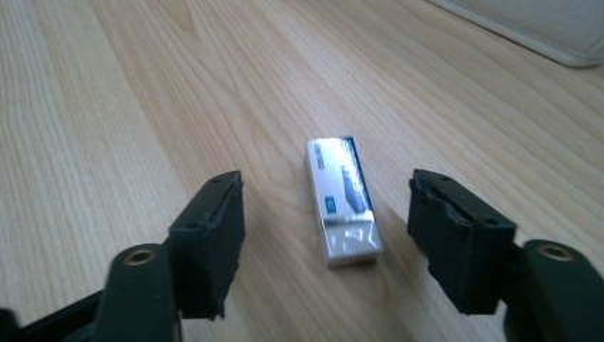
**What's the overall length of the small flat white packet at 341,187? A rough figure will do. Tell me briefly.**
The longest visible dimension of the small flat white packet at 341,187 is 0.04m.

